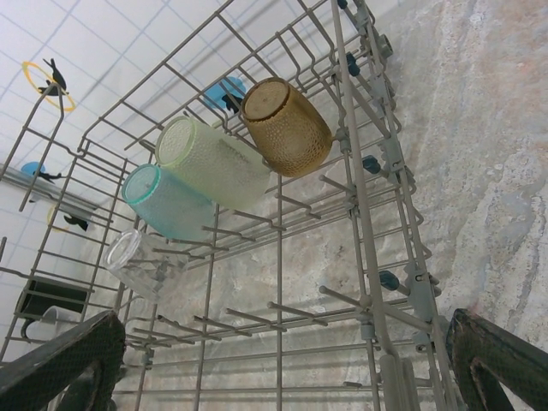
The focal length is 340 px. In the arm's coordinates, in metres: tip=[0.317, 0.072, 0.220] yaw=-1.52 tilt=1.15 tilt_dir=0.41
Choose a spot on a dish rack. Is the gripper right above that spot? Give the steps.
Dish rack: pixel (379, 316)
Spot straight below the gripper: (371, 352)
Error right in the picture ≈ 0.007 m
Error up in the picture ≈ 0.012 m
Picture right, in the arm's axes = (cos(yaw), sin(yaw)) = (cos(-1.52), sin(-1.52)) = (0.051, -0.999)
Picture up, in the arm's axes = (-sin(yaw), cos(yaw)) = (0.999, 0.051)
Move = error right × picture right + error up × picture up = 0.007 × (0.051, -0.999) + 0.012 × (0.999, 0.051) = (0.012, -0.006) m
Goal = tip + move = (0.317, 0.072) + (0.012, -0.006) = (0.329, 0.066) m
Distance to move = √(0.012² + (-0.006)²) = 0.013 m
Lined up (within 0.02 m)? 0.013 < 0.02, so yes
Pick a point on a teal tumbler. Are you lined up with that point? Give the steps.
Teal tumbler: pixel (175, 210)
Spot straight below the gripper: (371, 352)
Error right in the picture ≈ -0.247 m
Error up in the picture ≈ 0.188 m
Picture right, in the arm's axes = (cos(yaw), sin(yaw)) = (cos(-1.52), sin(-1.52)) = (0.051, -0.999)
Picture up, in the arm's axes = (-sin(yaw), cos(yaw)) = (0.999, 0.051)
Move = error right × picture right + error up × picture up = -0.247 × (0.051, -0.999) + 0.188 × (0.999, 0.051) = (0.175, 0.256) m
Goal = tip + move = (0.317, 0.072) + (0.175, 0.256) = (0.492, 0.328) m
Distance to move = √(0.175² + 0.256²) = 0.310 m
Lined up (within 0.02 m)? 0.310 ≥ 0.02, so no
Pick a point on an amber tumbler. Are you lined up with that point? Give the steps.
Amber tumbler: pixel (289, 133)
Spot straight below the gripper: (371, 352)
Error right in the picture ≈ -0.071 m
Error up in the picture ≈ 0.197 m
Picture right, in the arm's axes = (cos(yaw), sin(yaw)) = (cos(-1.52), sin(-1.52)) = (0.051, -0.999)
Picture up, in the arm's axes = (-sin(yaw), cos(yaw)) = (0.999, 0.051)
Move = error right × picture right + error up × picture up = -0.071 × (0.051, -0.999) + 0.197 × (0.999, 0.051) = (0.193, 0.081) m
Goal = tip + move = (0.317, 0.072) + (0.193, 0.081) = (0.510, 0.153) m
Distance to move = √(0.193² + 0.081²) = 0.209 m
Lined up (within 0.02 m)? 0.209 ≥ 0.02, so no
